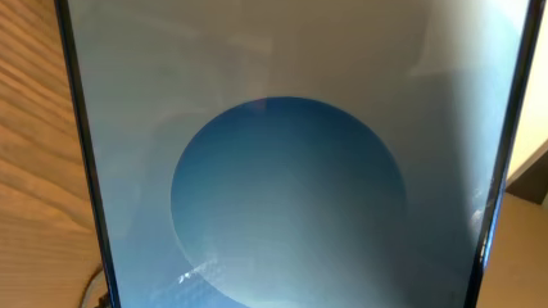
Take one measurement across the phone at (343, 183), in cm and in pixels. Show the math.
True span ≈ 7.4 cm
Opposite edges: (89, 183), (502, 183)
Span in pixels = 502 − 89 = 413 px
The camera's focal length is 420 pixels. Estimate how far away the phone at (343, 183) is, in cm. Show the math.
Depth = focal length × true span / span in pixels = 420 × 7.4 / 413 = 7.5 cm
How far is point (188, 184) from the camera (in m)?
0.076
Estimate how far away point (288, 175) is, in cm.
7.5
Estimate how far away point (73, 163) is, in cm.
31.6
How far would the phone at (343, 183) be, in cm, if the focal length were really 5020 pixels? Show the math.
Depth = focal length × true span / span in pixels = 5020 × 7.4 / 413 = 89.9 cm
